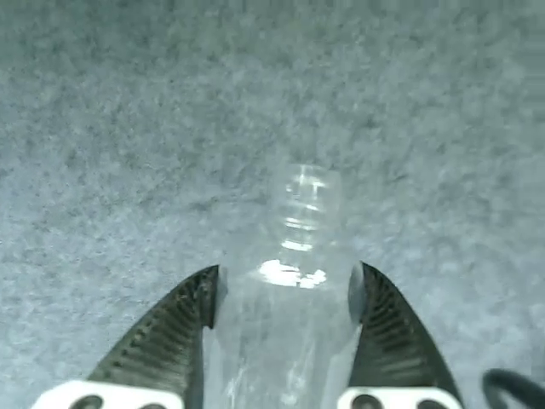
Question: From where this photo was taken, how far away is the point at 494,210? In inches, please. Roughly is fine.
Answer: Approximately 7 in

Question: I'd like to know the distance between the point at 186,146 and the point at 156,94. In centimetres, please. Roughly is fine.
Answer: Approximately 3 cm

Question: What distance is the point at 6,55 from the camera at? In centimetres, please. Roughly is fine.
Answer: Approximately 21 cm

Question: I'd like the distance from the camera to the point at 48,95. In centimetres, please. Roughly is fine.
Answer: Approximately 21 cm

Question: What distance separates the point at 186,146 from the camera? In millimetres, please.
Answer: Approximately 195 mm

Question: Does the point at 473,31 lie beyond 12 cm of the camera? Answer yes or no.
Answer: Yes

